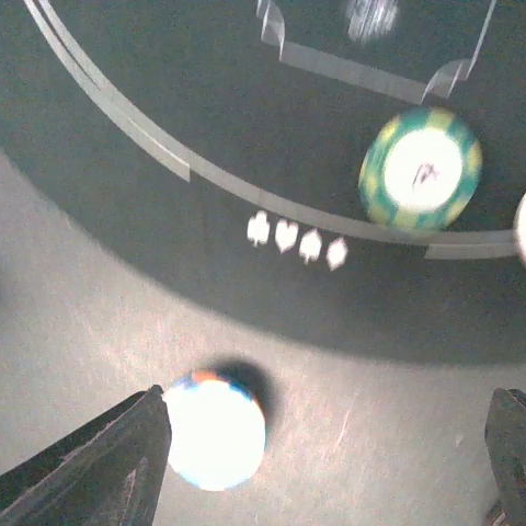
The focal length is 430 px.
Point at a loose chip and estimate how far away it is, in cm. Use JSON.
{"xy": [216, 431], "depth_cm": 16.0}
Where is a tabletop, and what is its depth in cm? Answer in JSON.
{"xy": [386, 439], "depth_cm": 17.5}
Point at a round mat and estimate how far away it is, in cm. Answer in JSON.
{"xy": [517, 89], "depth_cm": 16.2}
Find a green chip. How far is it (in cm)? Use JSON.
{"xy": [419, 169], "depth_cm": 15.1}
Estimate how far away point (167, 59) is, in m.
0.169
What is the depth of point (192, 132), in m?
0.170
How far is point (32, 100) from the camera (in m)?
0.173
